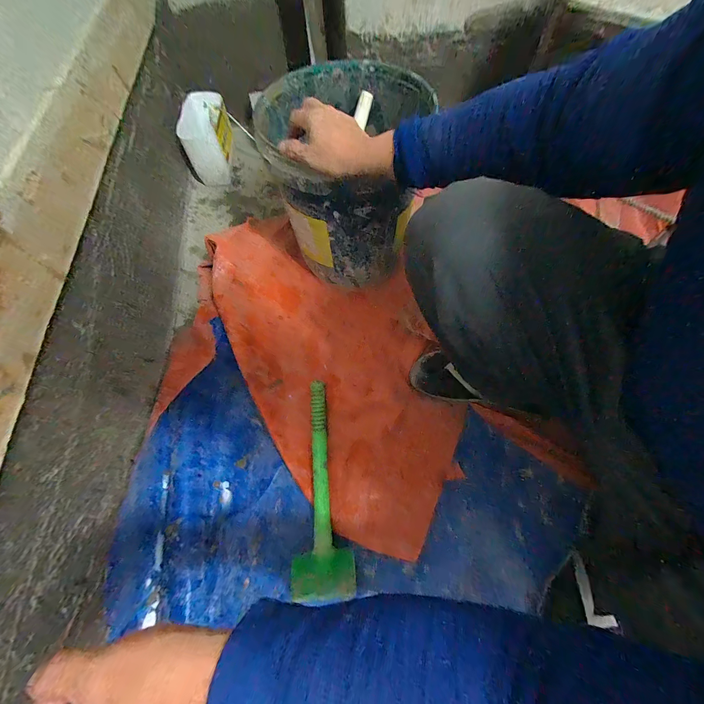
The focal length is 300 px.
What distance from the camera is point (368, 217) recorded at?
1.791ft

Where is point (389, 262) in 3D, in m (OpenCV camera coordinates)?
(0.081, -0.192, 0.647)

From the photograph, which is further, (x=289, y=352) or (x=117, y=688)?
(x=289, y=352)

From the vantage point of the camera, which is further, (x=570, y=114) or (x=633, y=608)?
(x=633, y=608)

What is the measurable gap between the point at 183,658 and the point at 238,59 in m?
1.28

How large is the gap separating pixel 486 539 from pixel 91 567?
1.963ft

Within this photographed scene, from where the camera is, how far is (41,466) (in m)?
0.37

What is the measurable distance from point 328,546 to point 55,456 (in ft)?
1.31

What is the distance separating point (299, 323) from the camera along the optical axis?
0.71m

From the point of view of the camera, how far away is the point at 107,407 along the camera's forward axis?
47.8 cm

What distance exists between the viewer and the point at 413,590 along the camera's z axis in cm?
48.5

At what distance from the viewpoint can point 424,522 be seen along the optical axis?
1.736 feet

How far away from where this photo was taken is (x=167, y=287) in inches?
27.67

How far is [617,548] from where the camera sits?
0.45 meters

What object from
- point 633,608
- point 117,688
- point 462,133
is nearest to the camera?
point 117,688

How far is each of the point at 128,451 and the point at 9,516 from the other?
18.2 cm

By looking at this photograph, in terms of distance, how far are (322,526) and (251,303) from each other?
471 millimetres

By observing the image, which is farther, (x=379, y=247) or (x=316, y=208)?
(x=379, y=247)

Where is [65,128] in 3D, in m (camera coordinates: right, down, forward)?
(-0.435, -0.340, 0.461)

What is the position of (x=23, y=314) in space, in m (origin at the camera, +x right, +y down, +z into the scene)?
(-0.392, -0.045, 0.361)

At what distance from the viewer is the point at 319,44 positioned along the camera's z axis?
83.9cm

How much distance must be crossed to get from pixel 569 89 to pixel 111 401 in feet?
2.25

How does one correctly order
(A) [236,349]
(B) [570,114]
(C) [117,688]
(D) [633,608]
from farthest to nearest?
(A) [236,349], (D) [633,608], (B) [570,114], (C) [117,688]
